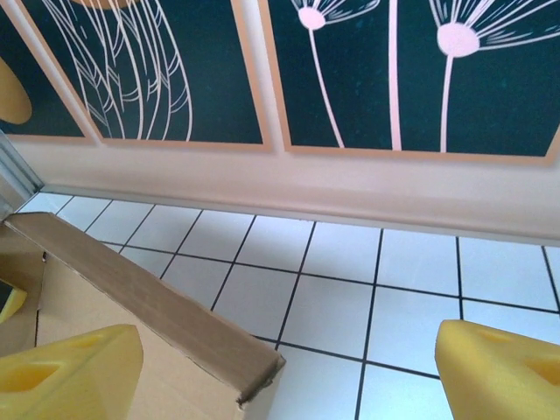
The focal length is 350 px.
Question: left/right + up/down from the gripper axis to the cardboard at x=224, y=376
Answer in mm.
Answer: 34 mm left; 99 mm down

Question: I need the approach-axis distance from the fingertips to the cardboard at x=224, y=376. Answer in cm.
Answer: Approximately 7 cm

